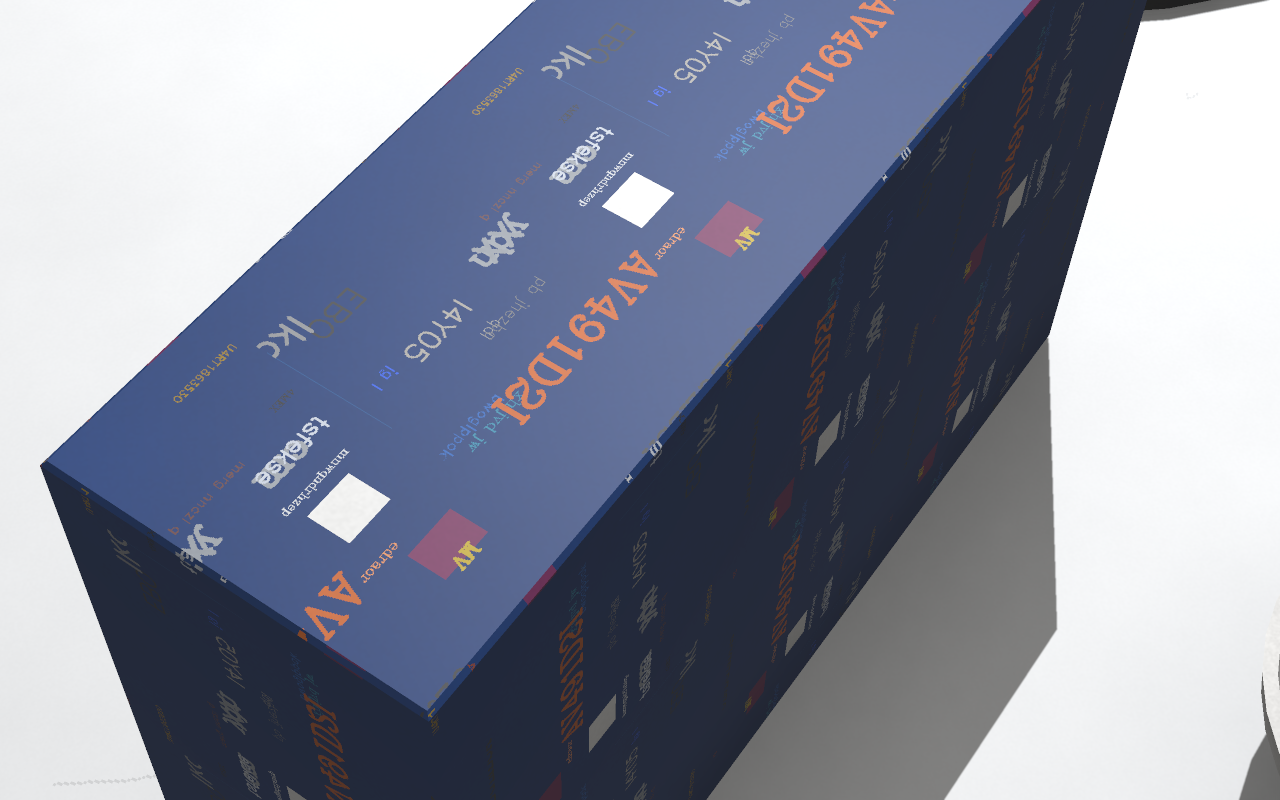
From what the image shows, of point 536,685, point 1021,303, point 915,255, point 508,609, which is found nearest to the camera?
point 508,609

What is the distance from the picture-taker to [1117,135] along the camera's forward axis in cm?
53.4

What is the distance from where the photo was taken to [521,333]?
0.971 feet

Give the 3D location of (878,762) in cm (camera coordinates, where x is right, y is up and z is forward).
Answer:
(4.9, -7.5, 42.7)

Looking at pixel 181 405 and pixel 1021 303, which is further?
pixel 1021 303

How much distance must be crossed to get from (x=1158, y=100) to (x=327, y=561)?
0.337 meters

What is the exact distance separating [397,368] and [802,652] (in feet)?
0.540

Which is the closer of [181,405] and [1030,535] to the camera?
[181,405]

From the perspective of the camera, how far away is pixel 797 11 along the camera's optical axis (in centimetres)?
33.6

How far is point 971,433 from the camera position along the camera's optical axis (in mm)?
471

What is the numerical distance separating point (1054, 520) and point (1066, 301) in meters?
0.064

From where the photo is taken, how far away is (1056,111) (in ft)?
1.274

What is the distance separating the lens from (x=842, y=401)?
358 millimetres

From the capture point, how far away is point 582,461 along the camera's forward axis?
283 mm

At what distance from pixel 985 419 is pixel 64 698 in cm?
21.3

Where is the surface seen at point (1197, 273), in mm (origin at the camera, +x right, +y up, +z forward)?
(136, 31, 507)

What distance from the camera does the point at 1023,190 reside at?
15.63 inches

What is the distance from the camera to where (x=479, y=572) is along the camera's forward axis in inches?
10.71

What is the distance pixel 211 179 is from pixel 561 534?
27.1cm

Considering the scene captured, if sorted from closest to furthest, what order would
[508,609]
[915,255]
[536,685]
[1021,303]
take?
[508,609], [536,685], [915,255], [1021,303]

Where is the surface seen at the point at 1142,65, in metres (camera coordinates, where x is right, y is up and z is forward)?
(0.133, 0.089, 0.550)

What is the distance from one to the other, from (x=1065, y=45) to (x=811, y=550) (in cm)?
10.4
